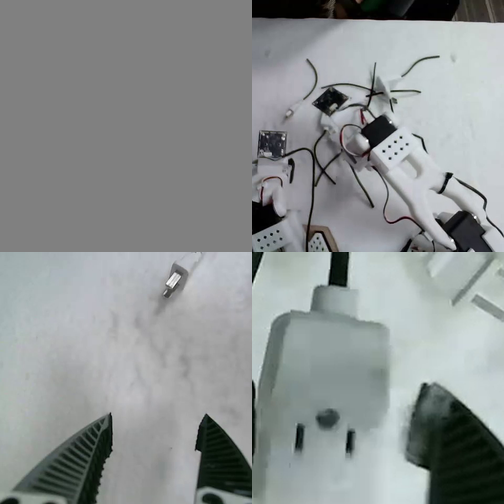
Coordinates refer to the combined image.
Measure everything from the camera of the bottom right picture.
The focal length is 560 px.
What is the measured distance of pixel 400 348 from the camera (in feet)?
0.72

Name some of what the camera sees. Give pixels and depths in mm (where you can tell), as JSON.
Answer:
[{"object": "loose white two-prong plug", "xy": [477, 279], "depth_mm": 215}, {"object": "white outlet socket", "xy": [320, 366]}]

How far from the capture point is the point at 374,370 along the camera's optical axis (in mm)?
128

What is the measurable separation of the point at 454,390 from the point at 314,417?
0.11m

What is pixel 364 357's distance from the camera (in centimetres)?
12.7

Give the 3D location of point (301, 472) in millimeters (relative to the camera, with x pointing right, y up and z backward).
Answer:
(-17, -21, -125)

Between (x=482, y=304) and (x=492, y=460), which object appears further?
(x=482, y=304)

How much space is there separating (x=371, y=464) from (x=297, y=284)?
9.6 cm

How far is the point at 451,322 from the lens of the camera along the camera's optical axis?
21.9cm

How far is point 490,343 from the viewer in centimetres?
22.4

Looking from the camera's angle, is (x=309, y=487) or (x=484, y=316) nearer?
(x=309, y=487)

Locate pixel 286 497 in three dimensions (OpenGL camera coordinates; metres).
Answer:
(-0.020, -0.026, -0.125)

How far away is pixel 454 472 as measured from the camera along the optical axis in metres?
0.11

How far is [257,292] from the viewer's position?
20.4 cm

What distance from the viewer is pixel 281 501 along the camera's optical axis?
0.12 meters

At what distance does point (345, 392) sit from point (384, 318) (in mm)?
93

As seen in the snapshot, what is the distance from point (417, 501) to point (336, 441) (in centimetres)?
12.5
